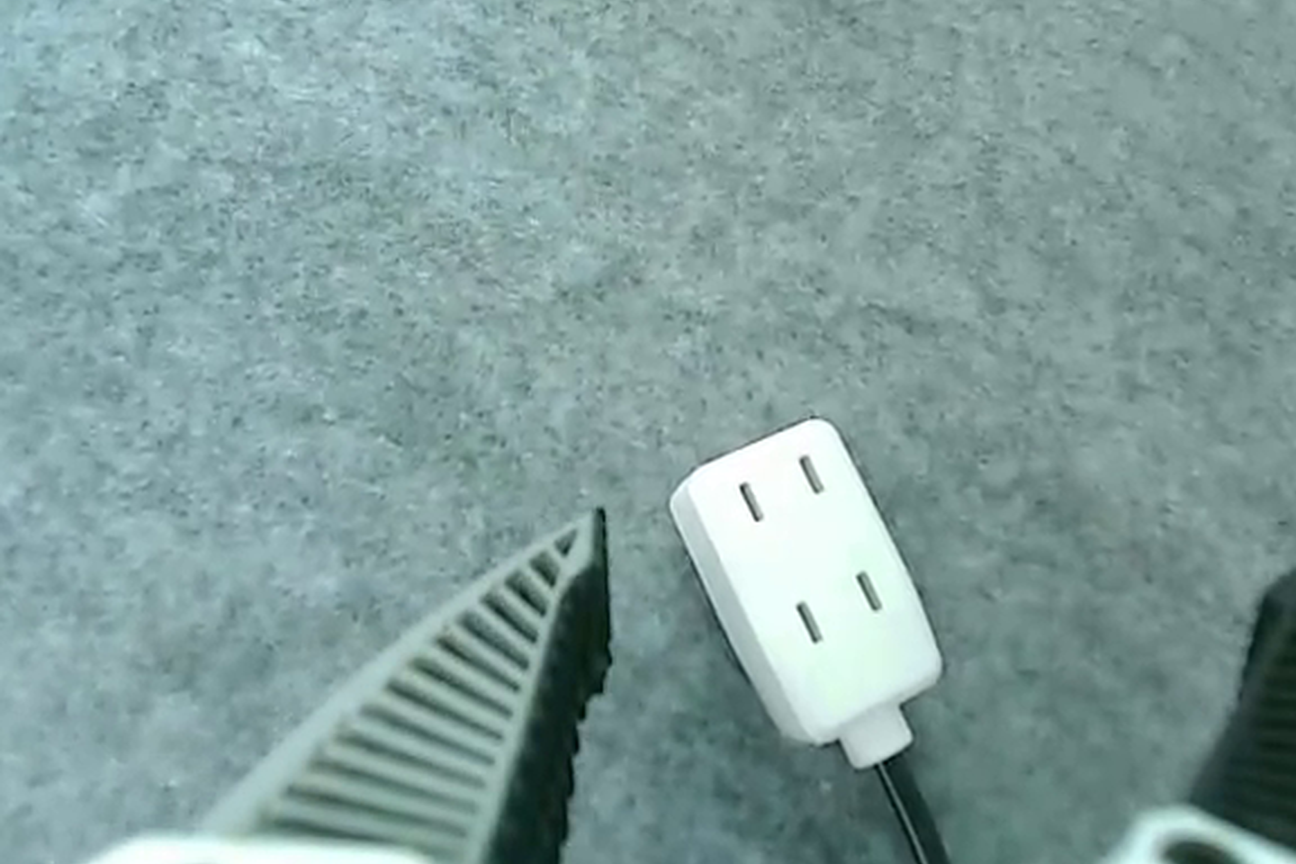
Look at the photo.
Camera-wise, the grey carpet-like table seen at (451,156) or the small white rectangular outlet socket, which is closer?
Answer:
the small white rectangular outlet socket
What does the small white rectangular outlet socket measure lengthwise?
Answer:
48 millimeters
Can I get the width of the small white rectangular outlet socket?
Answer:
27 millimeters
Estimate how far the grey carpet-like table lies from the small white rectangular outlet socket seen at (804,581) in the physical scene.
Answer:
86 millimeters
